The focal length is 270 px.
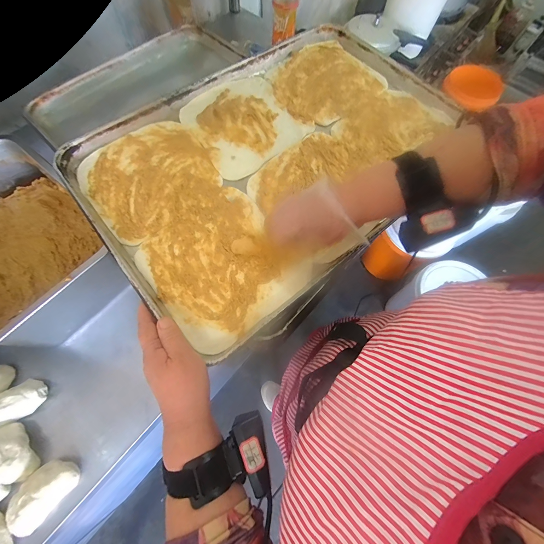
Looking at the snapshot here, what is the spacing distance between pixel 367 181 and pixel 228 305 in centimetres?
21.8

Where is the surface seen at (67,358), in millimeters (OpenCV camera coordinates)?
(-384, 163, 497)

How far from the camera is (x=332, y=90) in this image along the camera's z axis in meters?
0.496

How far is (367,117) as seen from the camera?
18.60 inches

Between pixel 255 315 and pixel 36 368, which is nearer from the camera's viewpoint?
pixel 255 315

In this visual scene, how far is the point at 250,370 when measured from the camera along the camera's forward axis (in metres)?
1.203

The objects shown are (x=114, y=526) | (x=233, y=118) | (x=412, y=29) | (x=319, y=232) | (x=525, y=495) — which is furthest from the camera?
(x=412, y=29)

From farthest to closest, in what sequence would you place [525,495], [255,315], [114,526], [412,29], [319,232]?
[412,29], [114,526], [255,315], [319,232], [525,495]

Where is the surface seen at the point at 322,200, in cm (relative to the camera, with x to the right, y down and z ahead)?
(5.4, -7.6, 28.2)

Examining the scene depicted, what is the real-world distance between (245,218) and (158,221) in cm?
12.2

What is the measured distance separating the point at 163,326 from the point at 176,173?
9.67 inches

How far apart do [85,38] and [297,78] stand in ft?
2.103

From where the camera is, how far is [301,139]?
448mm

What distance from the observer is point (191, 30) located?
574mm

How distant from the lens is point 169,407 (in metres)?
0.256

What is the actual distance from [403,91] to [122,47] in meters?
0.803

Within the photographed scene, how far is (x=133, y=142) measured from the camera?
432mm

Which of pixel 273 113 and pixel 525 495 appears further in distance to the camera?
pixel 273 113

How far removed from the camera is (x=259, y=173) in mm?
417

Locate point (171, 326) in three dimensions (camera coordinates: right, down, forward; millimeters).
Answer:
(-113, 62, 298)

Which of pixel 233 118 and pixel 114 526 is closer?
pixel 233 118

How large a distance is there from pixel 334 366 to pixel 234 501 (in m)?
0.166

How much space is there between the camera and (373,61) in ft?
1.723
